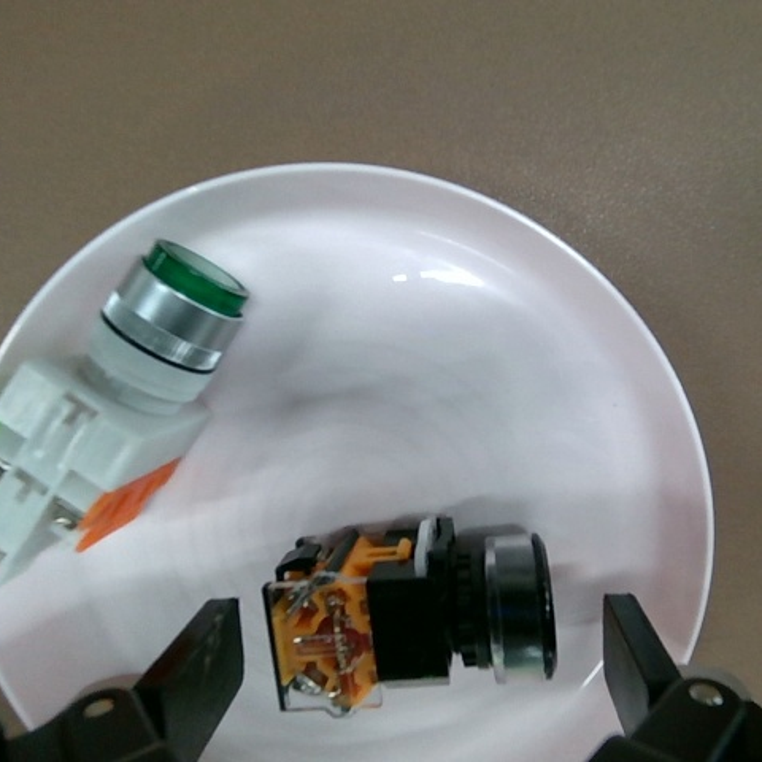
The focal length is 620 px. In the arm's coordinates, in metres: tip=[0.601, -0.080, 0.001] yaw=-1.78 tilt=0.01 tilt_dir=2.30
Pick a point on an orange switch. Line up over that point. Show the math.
Orange switch: at (411, 619)
Where the gripper would land: (421, 607)
Offset right in the picture ~ -0.001 m
Offset up in the picture ~ 0.008 m
Picture right, in the arm's axes = (cos(yaw), sin(yaw)) = (cos(-1.78), sin(-1.78)) = (-0.208, -0.978)
Picture up, in the arm's axes = (-sin(yaw), cos(yaw)) = (0.978, -0.208)
Move = offset right * picture right + offset up * picture up = -0.001 * (-0.208, -0.978) + 0.008 * (0.978, -0.208) = (0.008, -0.001) m
New position = tip + move = (0.601, -0.080) + (0.008, -0.001) = (0.609, -0.081) m
Length of the move = sqrt(0.008**2 + (-0.001)**2) = 0.008 m
Already lined up (within 0.02 m)? 0.008 < 0.02, so yes
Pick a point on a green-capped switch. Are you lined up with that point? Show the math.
Green-capped switch: at (108, 411)
Where the gripper would land: (421, 607)
Offset right in the picture ~ -0.063 m
Offset up in the picture ~ 0.058 m
Picture right, in the arm's axes = (cos(yaw), sin(yaw)) = (cos(-1.78), sin(-1.78)) = (-0.208, -0.978)
Picture up, in the arm's axes = (-sin(yaw), cos(yaw)) = (0.978, -0.208)
Move = offset right * picture right + offset up * picture up = -0.063 * (-0.208, -0.978) + 0.058 * (0.978, -0.208) = (0.070, 0.050) m
New position = tip + move = (0.601, -0.080) + (0.070, 0.050) = (0.671, -0.030) m
Length of the move = sqrt(0.070**2 + 0.050**2) = 0.086 m
Lined up (within 0.02 m)? 0.086 >= 0.02, so no
